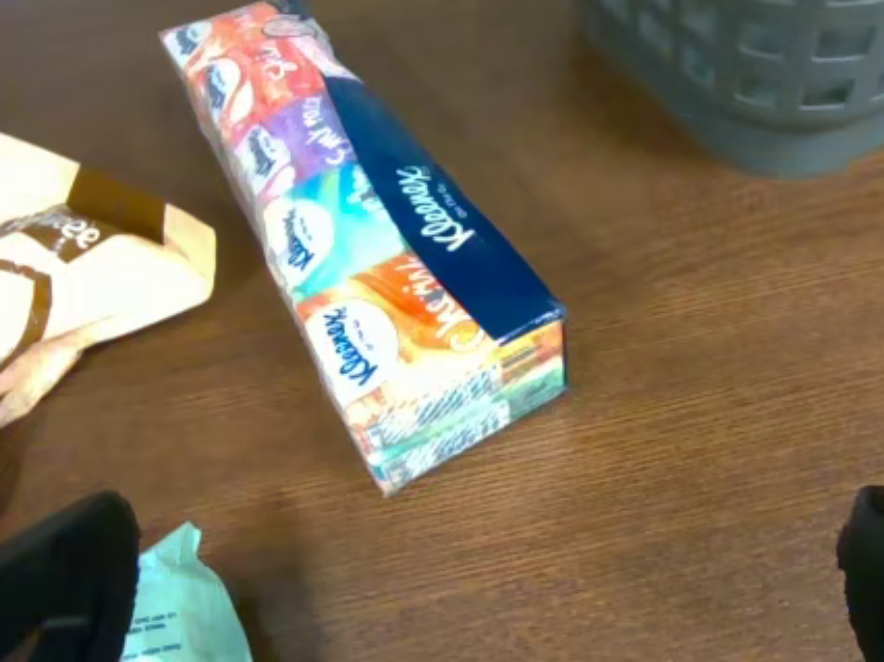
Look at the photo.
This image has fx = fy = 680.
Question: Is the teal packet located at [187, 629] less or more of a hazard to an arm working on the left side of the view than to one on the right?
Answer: More.

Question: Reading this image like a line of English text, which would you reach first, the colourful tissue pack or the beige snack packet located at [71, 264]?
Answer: The beige snack packet.

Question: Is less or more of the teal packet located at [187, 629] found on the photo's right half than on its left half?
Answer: Less.

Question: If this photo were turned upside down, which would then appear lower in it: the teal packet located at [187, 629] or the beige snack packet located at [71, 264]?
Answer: The beige snack packet.

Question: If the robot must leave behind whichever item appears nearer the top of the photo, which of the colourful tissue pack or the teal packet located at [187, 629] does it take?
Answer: The teal packet.

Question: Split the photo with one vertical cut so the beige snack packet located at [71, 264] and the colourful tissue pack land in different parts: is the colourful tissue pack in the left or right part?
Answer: Right.

